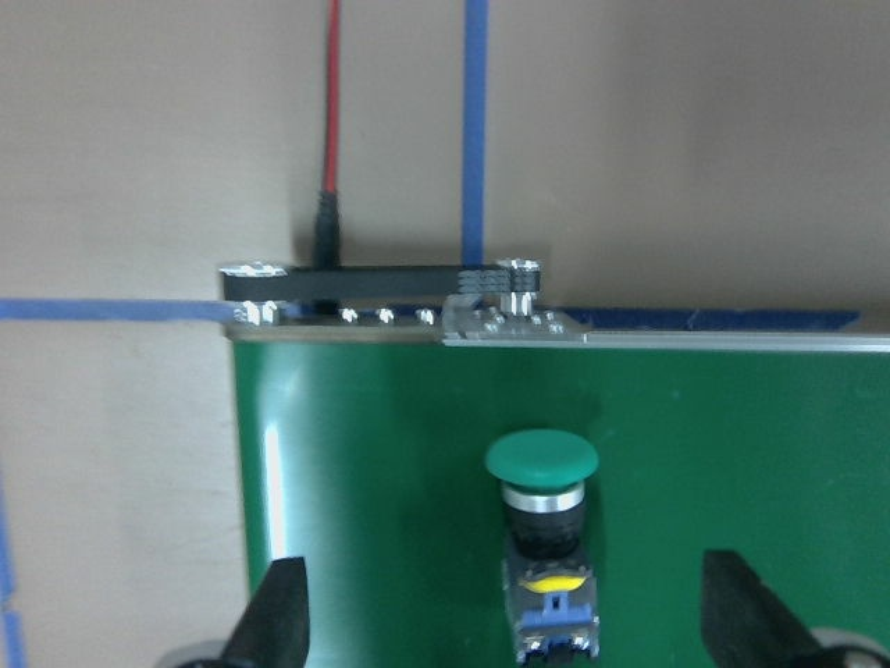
How much more must the gripper move forward for its fingers to be level with the green-capped button, in cm? Answer: 8.3
left shift needed to align gripper with the green-capped button? Answer: no
